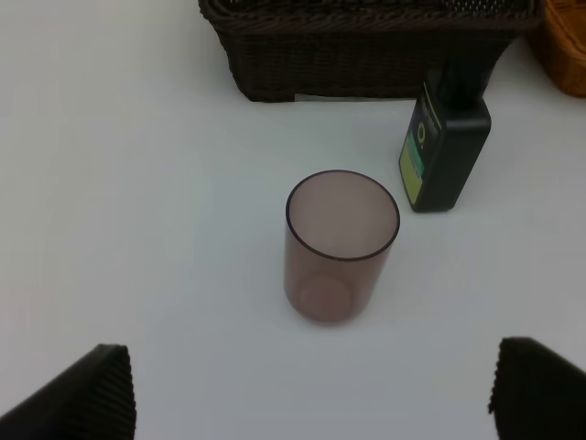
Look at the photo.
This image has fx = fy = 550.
### which direction does the dark green bottle need to be dragged to reach the dark basket seen at (289, 48), right or left?
1: right
2: left
2

### Against the dark green bottle, is the translucent mauve plastic cup positioned right or left in this shot?
1: left
2: right
1

### Down or up in the image: which way moves the gripper toward the dark basket seen at (289, 48)?
1: up
2: down
1

### To place the dark basket seen at (289, 48) at the dark green bottle, would a person move it down or up in the picture?
1: down
2: up
1

